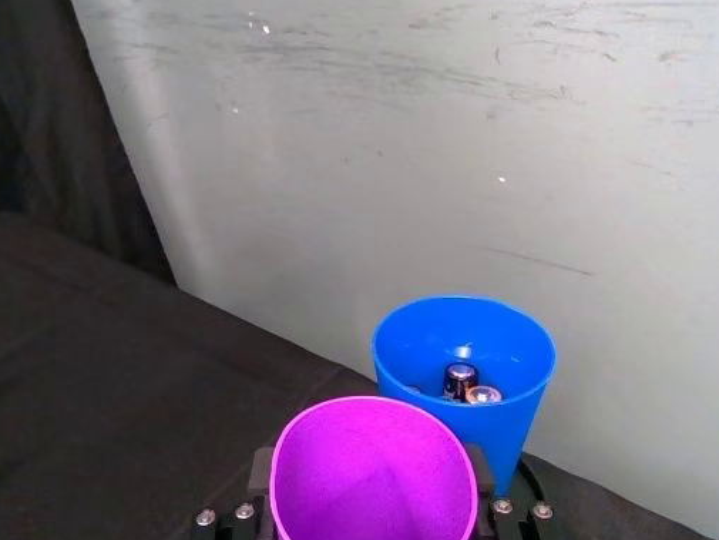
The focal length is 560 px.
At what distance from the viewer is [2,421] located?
1.370 feet

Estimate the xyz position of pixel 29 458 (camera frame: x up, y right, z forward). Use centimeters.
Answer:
(-13.6, -23.9, 38.8)

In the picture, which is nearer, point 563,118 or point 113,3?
point 563,118

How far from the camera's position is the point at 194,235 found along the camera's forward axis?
1.050 metres

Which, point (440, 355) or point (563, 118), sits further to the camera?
point (563, 118)

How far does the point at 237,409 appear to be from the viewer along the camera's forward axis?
1.373 ft

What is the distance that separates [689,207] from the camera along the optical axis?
0.525m

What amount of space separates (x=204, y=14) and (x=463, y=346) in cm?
68.0

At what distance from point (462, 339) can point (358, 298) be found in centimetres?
61.5

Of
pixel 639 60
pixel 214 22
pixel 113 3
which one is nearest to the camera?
pixel 639 60

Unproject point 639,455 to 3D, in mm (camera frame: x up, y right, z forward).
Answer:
(-229, 345, 701)

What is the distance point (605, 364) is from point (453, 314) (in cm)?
49.0

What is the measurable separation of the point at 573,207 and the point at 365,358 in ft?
1.492

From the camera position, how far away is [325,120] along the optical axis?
28.42 inches

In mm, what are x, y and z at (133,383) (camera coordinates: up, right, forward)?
(-93, -185, 446)

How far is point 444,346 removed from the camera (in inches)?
9.69

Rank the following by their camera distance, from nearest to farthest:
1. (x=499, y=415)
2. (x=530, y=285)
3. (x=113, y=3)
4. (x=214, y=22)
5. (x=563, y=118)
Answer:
(x=499, y=415) < (x=563, y=118) < (x=530, y=285) < (x=214, y=22) < (x=113, y=3)

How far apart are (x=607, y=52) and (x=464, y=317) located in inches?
14.61

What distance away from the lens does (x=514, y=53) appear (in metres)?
0.547

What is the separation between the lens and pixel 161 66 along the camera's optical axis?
0.858m

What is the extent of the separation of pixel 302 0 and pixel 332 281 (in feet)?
1.316

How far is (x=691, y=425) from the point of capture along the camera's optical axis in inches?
25.12

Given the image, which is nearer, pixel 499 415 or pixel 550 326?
pixel 499 415
